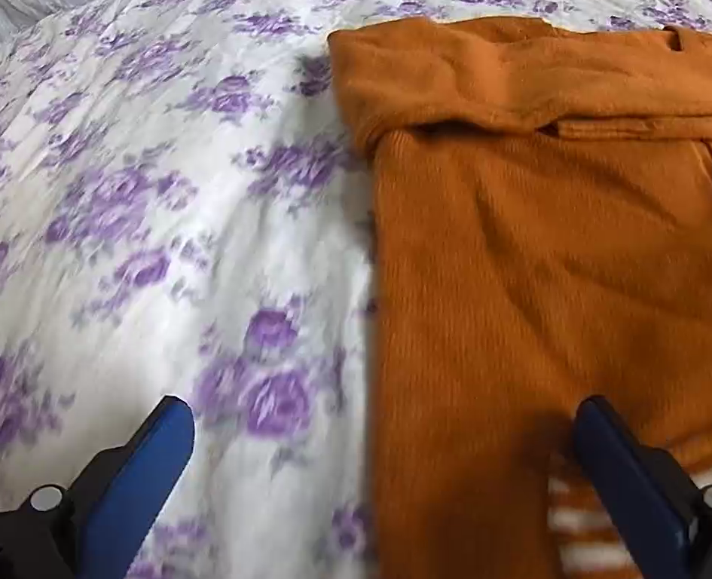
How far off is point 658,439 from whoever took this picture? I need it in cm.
9.6 cm

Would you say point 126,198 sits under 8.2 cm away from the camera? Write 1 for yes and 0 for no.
0

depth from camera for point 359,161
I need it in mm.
193 mm

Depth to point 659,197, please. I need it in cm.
14.6 cm

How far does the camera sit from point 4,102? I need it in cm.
34.0 cm

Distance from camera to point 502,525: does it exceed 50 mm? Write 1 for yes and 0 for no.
1

